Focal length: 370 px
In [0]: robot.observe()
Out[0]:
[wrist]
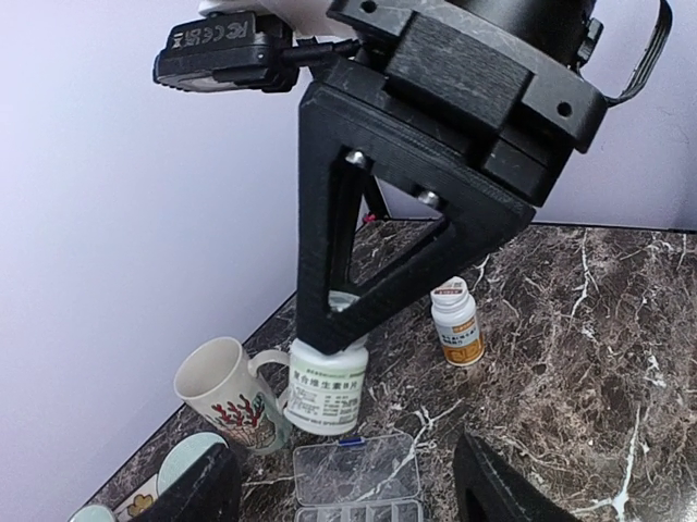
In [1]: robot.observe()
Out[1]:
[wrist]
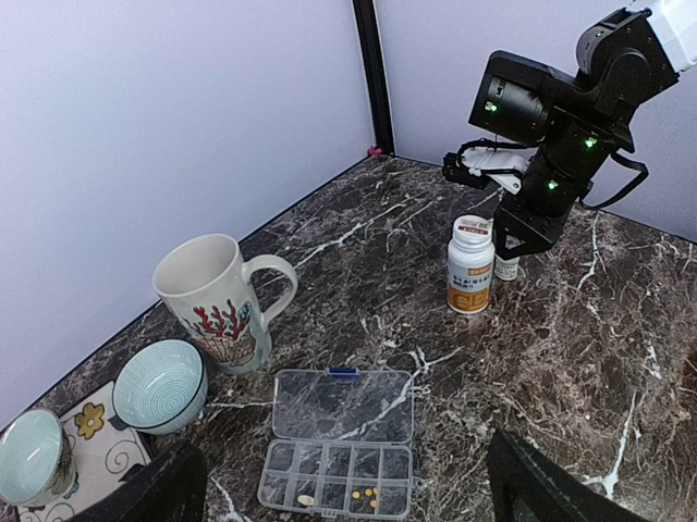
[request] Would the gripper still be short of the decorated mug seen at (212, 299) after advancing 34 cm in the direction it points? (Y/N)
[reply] N
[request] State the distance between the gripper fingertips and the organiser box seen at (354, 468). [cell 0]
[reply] 31.7 cm
